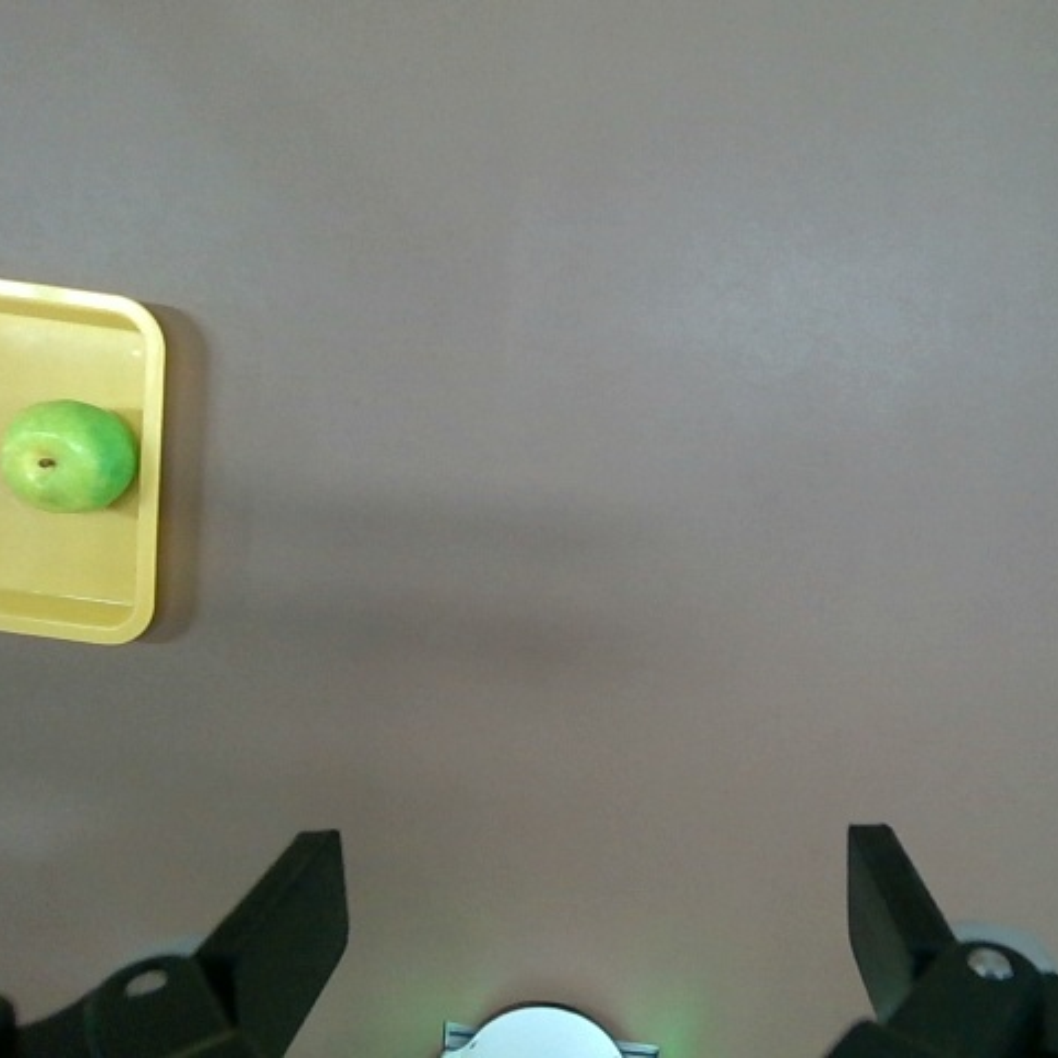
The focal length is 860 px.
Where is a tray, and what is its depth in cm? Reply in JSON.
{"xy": [27, 571], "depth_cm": 67.2}
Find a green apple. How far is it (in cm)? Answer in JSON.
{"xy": [67, 450], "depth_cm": 58.9}
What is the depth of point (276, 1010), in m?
0.121
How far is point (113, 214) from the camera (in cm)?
62.9
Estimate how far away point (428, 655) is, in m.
0.683
